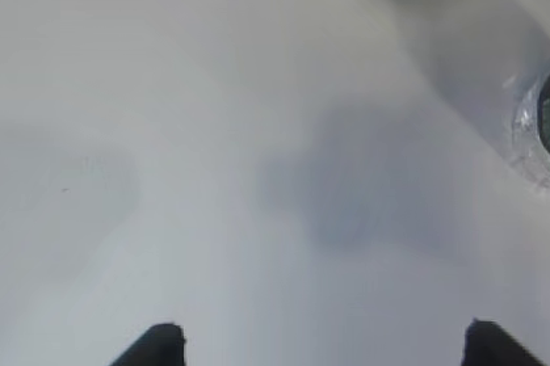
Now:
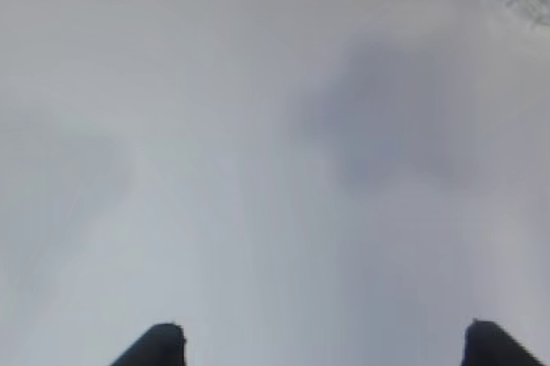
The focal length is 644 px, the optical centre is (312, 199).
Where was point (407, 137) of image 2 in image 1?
[404, 297]
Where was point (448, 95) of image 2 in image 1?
[448, 254]
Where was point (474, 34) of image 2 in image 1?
[476, 193]
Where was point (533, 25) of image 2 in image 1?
[536, 187]
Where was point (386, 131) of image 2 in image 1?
[382, 290]
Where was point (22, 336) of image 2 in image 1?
out of view
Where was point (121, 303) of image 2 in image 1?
out of view
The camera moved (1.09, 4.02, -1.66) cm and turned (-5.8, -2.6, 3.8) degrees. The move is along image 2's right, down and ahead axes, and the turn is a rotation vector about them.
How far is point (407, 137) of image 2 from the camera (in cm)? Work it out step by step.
In image 1: (404, 297)
Lens distortion: small
With the camera's turn undone = (404, 297) rotated by (5.8, 2.6, -3.8) degrees = (437, 224)
Parallax in y = 224 − 137 = 87 px
Pixels from centre = 224 − 199 = 25 px
Depth = (focal length × move down − pixels from centre × move ahead) ÷ parallax = (644 × 4.02 − 25 × (-1.66)) ÷ 87 = (2588.88 − (-41.5)) ÷ 87 = 2630.38 ÷ 87 = 30.2 cm
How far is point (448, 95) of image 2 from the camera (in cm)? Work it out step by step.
In image 1: (448, 254)
Lens distortion: small
With the camera's turn undone = (448, 254) rotated by (5.8, 2.6, -3.8) degrees = (480, 179)
Parallax in y = 179 − 95 = 84 px
Pixels from centre = 179 − 199 = -20 px
Depth = (focal length × move down − pixels from centre × move ahead) ÷ parallax = (644 × 4.02 − (-20) × (-1.66)) ÷ 84 = (2588.88 − 33.2) ÷ 84 = 2555.68 ÷ 84 = 30.4 cm
